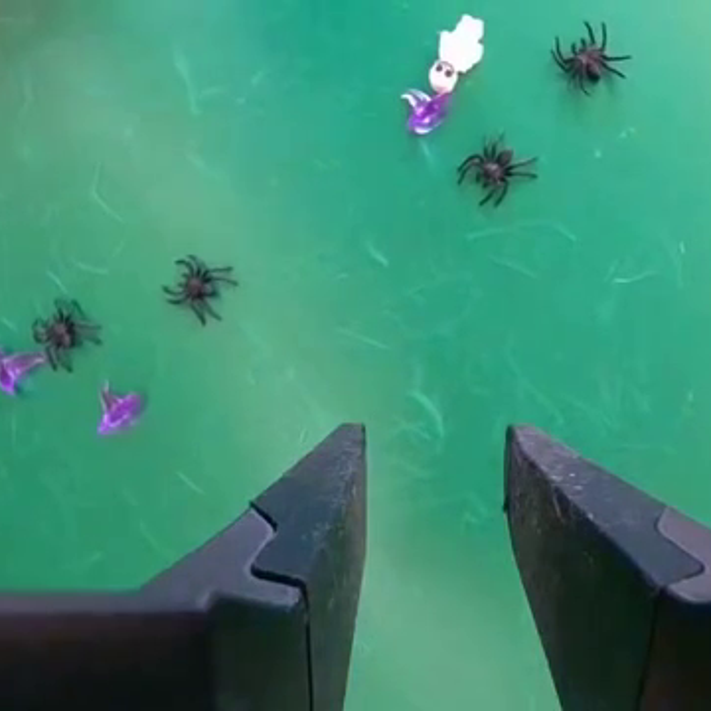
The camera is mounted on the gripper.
Quick sanity check: is the black spider @ [492, 164] closer than 10 centimeters to the end effector tips? Yes or no? Answer: no
What left/right and up/down correction puts the white ghost @ [461, 48] dead ahead of the jaws? Measure in centimetres. Leave out the unit. Positive means right and down. Answer: (2.2, -8.2)
Estimate the camera's range to the white ghost @ [461, 48]. Measure in centimetres. Leave out the unit. Answer: 28.7
